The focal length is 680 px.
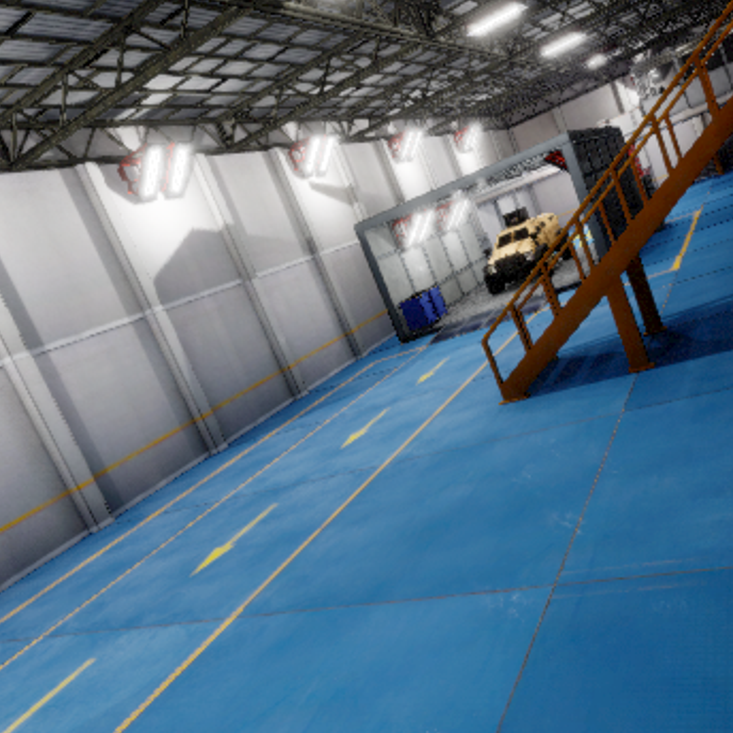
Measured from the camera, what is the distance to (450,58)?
25.5 meters

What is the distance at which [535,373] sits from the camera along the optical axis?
37.8 ft

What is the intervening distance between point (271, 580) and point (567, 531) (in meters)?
3.92

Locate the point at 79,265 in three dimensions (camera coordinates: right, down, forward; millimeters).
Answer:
(-6743, -2446, 17026)

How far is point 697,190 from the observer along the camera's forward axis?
3604cm

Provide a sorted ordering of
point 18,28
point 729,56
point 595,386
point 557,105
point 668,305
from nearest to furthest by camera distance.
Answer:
1. point 595,386
2. point 18,28
3. point 668,305
4. point 729,56
5. point 557,105

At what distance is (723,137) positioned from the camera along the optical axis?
355 inches

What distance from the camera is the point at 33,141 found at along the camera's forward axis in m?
16.9

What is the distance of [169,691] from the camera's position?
7.14 meters

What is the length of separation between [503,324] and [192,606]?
1317 centimetres

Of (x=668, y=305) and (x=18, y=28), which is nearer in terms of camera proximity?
(x=18, y=28)

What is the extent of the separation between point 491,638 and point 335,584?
2635 mm

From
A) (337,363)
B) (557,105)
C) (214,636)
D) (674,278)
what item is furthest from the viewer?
(557,105)

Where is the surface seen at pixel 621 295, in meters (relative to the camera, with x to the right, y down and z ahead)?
(4.05, -1.14, 10.39)

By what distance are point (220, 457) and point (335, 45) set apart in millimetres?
11918

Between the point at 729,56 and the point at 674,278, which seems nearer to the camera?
the point at 674,278

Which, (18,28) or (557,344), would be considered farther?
(18,28)

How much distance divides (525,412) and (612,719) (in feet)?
23.0

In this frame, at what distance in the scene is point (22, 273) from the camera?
15.8 metres

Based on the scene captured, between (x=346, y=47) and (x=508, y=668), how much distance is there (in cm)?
1844

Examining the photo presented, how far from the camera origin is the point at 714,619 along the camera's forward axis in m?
4.65

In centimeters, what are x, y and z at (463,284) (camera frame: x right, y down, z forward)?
(438, -364, 2960)

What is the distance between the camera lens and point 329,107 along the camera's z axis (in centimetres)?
2636
